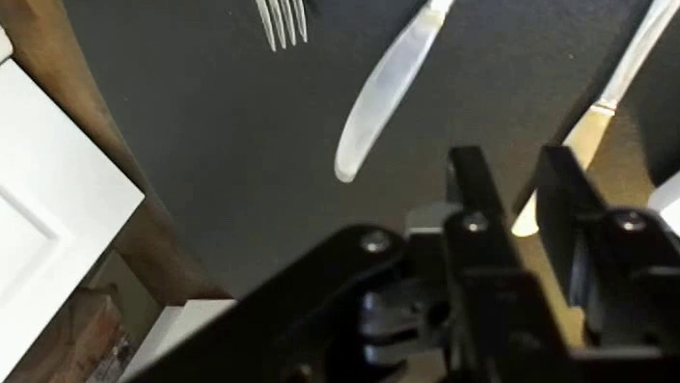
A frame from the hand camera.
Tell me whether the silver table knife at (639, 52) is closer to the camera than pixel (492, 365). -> no
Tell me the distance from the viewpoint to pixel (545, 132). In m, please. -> 0.354 metres
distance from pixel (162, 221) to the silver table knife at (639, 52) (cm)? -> 167.5 centimetres
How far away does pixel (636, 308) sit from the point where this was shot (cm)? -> 10.4 centimetres
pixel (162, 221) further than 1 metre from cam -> yes
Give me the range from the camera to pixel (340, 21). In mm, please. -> 348 millimetres
